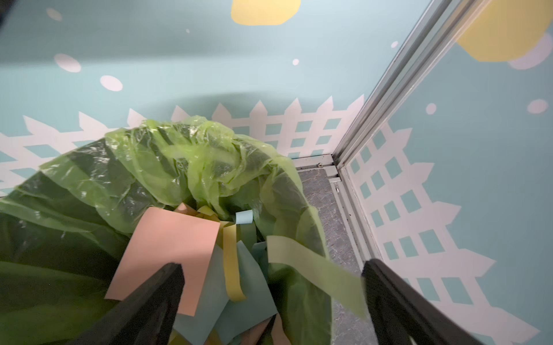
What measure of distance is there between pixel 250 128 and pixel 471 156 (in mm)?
306

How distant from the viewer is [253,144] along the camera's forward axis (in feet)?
0.468

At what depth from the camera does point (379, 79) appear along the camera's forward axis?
0.312 m

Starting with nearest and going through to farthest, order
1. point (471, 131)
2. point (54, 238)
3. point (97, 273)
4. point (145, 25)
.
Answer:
point (54, 238) → point (97, 273) → point (145, 25) → point (471, 131)

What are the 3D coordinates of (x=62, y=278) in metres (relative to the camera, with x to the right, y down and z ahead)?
(-0.151, 0.075, 0.139)

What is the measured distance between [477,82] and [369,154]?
0.201 m

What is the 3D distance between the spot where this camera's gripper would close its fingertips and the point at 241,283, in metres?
0.130

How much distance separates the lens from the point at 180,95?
264 millimetres

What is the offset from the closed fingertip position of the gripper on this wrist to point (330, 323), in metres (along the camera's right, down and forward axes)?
(0.030, 0.025, 0.005)

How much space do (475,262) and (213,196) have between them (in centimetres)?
32.7

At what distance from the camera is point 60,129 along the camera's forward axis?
27.3 cm

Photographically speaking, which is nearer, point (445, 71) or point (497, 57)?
point (497, 57)

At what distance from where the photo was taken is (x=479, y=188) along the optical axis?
229 mm

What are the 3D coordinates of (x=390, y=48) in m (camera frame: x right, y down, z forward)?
(0.164, -0.154, 0.267)

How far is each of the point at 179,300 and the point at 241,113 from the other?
0.854 feet

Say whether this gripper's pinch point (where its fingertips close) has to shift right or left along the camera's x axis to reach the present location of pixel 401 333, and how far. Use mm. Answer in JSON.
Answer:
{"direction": "right", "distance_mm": 45}

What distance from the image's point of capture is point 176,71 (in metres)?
0.235

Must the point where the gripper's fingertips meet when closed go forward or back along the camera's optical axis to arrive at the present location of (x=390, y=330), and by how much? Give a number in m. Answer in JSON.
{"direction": "back", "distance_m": 0.020}

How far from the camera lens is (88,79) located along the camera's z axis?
22.3 cm

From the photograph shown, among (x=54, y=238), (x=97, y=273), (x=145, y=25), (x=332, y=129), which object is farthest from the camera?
(x=332, y=129)

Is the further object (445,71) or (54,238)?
(445,71)

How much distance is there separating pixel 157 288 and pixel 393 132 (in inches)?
15.18

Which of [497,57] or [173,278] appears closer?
[173,278]

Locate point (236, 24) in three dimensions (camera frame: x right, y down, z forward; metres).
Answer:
(-0.038, -0.141, 0.205)

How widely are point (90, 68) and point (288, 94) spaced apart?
0.243m

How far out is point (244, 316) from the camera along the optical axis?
20.2cm

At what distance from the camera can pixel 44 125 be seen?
0.859ft
